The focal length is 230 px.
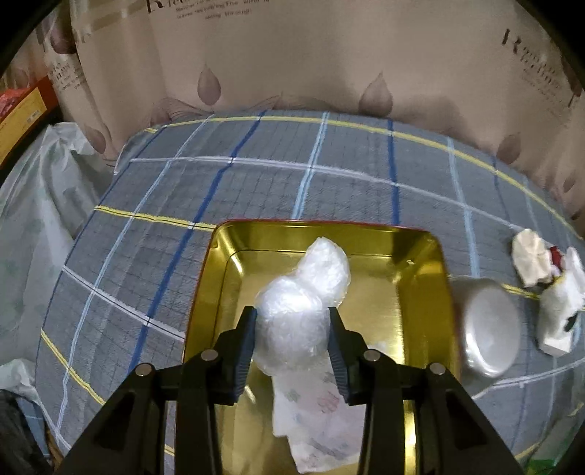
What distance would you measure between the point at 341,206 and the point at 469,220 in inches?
6.86

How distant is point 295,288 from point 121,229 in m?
0.25

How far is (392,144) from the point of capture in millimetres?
274

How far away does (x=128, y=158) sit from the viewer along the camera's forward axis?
0.33m

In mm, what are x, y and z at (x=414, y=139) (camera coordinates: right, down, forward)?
(193, -174, 274)

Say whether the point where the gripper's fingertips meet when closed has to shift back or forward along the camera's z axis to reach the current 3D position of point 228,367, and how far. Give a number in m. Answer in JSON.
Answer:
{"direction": "back", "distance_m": 0.061}

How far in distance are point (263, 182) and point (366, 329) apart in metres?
0.19

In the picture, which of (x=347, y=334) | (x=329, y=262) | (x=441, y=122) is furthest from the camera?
(x=441, y=122)

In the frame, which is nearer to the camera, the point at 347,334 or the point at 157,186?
the point at 347,334

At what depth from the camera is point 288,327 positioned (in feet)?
0.37

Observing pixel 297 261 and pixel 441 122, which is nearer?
pixel 297 261

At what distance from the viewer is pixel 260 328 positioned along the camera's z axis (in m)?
0.12

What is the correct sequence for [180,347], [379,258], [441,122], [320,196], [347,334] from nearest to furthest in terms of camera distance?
[347,334], [180,347], [379,258], [320,196], [441,122]

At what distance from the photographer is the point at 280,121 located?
1.022 feet

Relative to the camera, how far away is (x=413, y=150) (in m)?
0.27

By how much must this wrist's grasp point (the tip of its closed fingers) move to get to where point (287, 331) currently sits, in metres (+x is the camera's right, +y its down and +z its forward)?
(0.000, 0.007, -0.019)

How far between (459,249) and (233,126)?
36.4cm

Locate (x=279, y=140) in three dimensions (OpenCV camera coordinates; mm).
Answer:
(-12, -157, 287)

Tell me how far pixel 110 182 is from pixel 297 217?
333mm

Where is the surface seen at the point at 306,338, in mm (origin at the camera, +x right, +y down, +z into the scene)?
(9, 44, 109)

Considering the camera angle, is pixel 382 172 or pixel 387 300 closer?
pixel 387 300

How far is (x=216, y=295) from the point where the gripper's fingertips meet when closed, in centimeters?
6.6

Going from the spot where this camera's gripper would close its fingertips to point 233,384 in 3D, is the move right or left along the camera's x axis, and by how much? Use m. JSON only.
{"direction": "left", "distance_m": 0.018}

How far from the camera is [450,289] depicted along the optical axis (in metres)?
0.13

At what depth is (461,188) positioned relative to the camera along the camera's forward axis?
0.780 ft

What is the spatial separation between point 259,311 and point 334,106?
0.33 metres

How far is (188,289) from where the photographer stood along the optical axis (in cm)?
18.9
